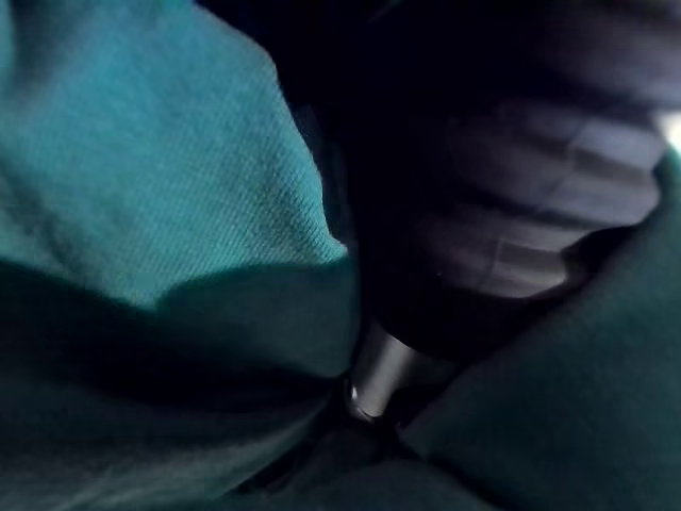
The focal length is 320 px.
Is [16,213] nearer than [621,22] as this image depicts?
No

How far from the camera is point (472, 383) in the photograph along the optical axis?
68mm

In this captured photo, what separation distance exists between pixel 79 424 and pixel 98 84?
72 mm

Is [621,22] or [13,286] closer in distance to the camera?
[621,22]

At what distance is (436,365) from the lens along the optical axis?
0.229 ft

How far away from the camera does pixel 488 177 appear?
0.069 m

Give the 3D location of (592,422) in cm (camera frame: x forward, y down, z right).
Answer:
(5.8, 2.8, 4.4)

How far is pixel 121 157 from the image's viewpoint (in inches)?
2.68

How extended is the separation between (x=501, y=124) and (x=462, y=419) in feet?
0.209

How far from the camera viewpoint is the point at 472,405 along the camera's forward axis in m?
0.066

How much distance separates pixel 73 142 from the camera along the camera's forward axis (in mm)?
66

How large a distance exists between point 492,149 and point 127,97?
0.076m

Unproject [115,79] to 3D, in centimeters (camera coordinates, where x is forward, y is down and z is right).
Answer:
(6.2, -3.6, -4.5)

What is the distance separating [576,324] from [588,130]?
0.036 metres

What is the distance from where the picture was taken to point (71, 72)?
5.9 cm

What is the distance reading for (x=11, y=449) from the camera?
62 mm

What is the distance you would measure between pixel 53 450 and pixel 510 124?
4.67 inches

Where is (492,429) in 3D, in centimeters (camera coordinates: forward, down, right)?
(6.4, 3.2, 2.8)

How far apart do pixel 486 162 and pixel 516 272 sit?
25mm

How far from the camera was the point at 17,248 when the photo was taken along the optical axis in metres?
0.071
